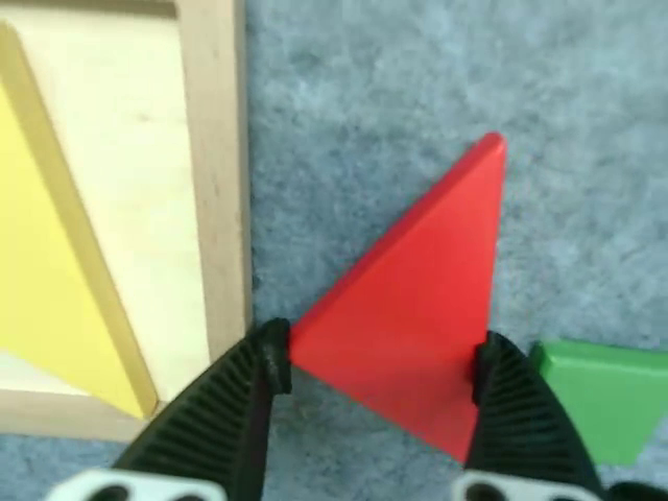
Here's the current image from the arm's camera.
Estimate the real-world distance between the point at <49, 194> and the point at <377, 285>. Answer: approx. 68 mm
Estimate the real-world distance between the point at <338, 55> and the point at <321, 43>. Answer: approx. 4 mm
Estimate the real-world distance between the point at <182, 79> and the point at <336, 275>. Answer: approx. 52 mm
For this photo, is the point at <336, 275> or the point at <338, 55> closer to the camera? Answer: the point at <338, 55>
how far away is the point at <182, 79> from the camera in this shot Answer: approx. 88 mm
